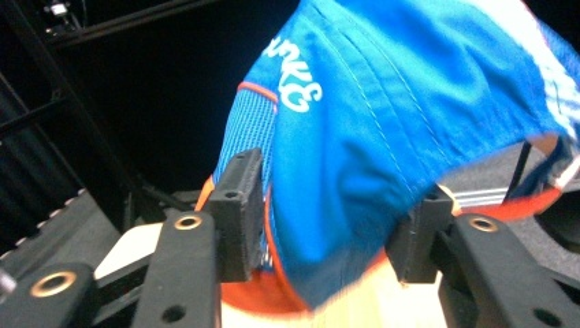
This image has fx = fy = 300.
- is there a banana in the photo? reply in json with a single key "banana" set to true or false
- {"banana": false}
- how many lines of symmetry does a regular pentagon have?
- a regular pentagon has five lines of symmetry.
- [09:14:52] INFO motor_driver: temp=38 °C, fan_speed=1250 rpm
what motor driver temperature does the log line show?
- the log shows a motor driver temperature of 38 °C.
- How far does the camera sit from the spot at x=382, y=129 (centimeters)?
- approximately 8.3 centimetres
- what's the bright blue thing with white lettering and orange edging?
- a fabric item
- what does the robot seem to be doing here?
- handling a piece of fabric
